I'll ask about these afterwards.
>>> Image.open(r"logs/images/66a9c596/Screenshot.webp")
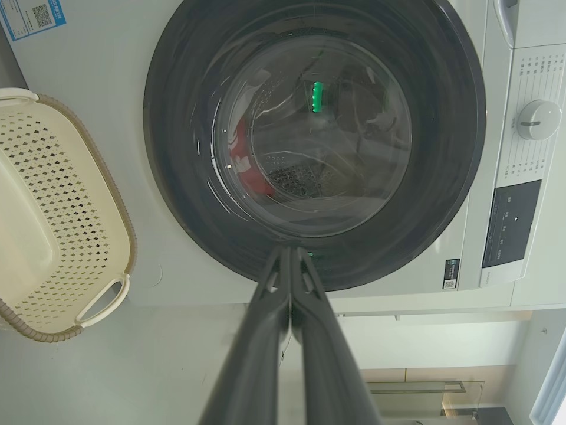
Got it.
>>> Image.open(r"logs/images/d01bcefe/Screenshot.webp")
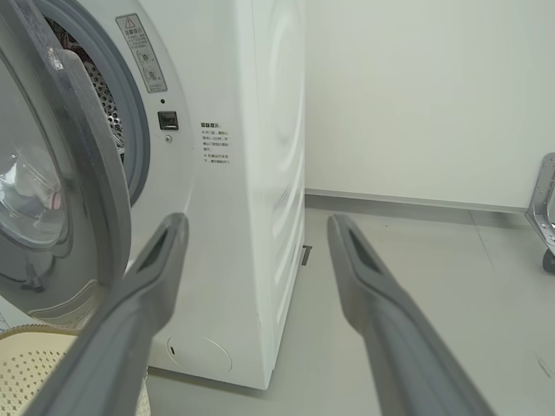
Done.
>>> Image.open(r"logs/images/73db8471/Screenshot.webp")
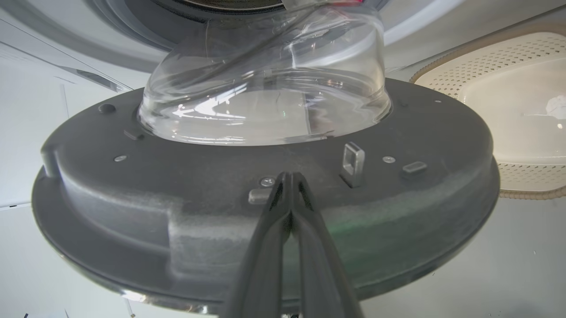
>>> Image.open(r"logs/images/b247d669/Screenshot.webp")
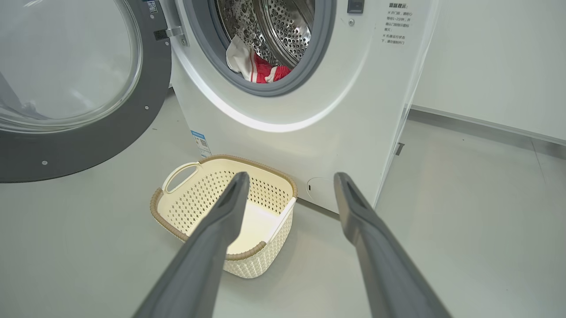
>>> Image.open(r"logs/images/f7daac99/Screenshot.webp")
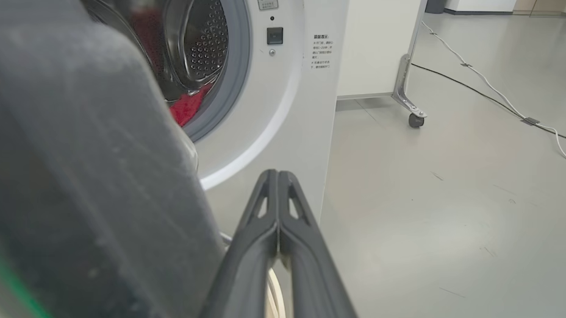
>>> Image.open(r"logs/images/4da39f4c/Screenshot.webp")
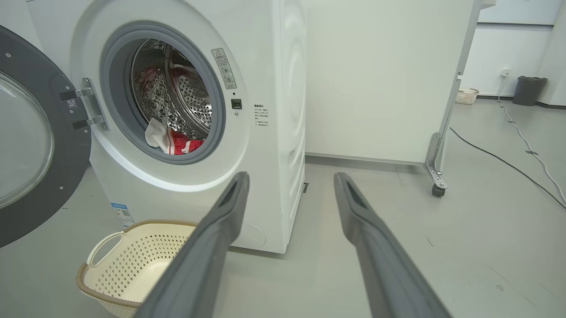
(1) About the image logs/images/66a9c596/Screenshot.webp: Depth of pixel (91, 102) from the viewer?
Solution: 43.3 cm.
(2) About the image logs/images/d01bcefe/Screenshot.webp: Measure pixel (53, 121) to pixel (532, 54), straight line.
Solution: 92.1 cm.
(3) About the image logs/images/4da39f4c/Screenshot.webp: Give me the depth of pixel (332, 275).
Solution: 62.6 cm.
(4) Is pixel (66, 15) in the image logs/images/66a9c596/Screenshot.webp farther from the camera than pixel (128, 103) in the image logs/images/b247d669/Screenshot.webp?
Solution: No.
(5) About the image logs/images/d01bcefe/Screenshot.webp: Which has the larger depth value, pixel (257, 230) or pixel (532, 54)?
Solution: Pixel (532, 54).
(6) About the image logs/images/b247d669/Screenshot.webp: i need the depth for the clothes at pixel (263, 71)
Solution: 50.2 cm.
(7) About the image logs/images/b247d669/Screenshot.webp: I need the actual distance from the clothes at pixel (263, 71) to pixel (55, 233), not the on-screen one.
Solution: 72.8 cm.
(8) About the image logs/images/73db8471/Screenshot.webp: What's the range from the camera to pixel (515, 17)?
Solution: 24.5 cm.
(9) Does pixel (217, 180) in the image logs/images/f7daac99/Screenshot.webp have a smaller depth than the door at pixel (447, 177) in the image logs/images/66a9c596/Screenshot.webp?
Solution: No.
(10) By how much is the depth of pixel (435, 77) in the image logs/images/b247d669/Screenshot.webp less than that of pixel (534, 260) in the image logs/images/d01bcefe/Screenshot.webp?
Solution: 15.6 cm.
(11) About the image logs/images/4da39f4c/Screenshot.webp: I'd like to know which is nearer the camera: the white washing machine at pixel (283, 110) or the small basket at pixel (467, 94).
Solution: The white washing machine.
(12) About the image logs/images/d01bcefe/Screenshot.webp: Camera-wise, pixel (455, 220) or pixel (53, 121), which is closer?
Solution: Pixel (53, 121).
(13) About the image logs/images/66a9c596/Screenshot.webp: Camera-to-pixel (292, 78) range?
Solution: 44.9 cm.
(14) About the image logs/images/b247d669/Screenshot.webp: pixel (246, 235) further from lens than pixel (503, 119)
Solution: No.
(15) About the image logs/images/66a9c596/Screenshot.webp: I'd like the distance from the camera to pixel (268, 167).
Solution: 51.4 cm.
